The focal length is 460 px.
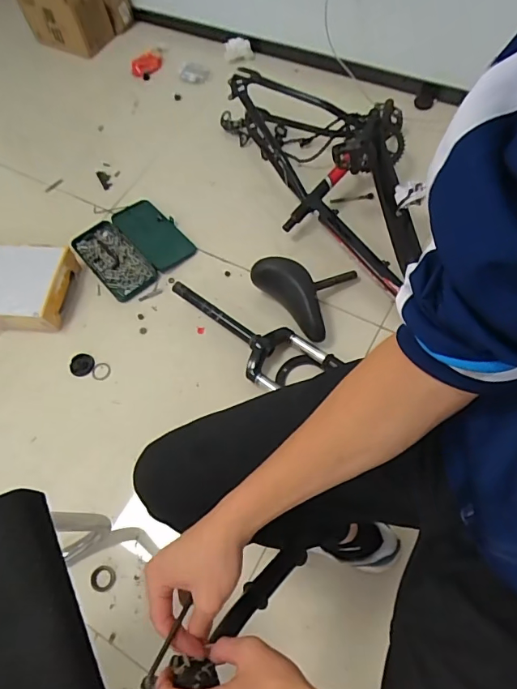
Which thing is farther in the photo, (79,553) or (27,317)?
(27,317)

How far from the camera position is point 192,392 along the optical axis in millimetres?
1011

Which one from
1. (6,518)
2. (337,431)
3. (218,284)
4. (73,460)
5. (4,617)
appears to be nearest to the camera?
(337,431)

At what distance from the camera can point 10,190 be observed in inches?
52.75

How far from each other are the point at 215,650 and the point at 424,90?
1.441 meters

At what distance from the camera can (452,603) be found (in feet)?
1.325

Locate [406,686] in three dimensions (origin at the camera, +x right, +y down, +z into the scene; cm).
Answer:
(13.9, 32.2, 43.6)

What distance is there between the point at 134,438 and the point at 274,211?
2.735 ft

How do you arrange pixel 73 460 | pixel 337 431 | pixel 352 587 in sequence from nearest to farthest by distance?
pixel 337 431 → pixel 352 587 → pixel 73 460

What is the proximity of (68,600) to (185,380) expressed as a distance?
1.955 feet

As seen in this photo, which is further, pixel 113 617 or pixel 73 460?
pixel 73 460

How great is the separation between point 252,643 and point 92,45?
1.920 meters

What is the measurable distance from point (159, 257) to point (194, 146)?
1.266 feet

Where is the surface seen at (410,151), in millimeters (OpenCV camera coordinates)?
(418, -531, 1269)

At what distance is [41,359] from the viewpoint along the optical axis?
3.480 ft

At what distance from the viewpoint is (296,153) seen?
1294 mm

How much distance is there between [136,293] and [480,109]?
0.967 meters

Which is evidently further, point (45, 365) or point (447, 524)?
point (45, 365)

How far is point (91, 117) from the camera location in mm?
1427

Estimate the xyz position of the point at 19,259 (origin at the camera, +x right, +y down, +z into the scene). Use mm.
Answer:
(-552, -196, 1069)

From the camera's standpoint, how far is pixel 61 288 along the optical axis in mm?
1099

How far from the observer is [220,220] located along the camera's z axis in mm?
1413

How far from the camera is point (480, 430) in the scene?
35.6 cm
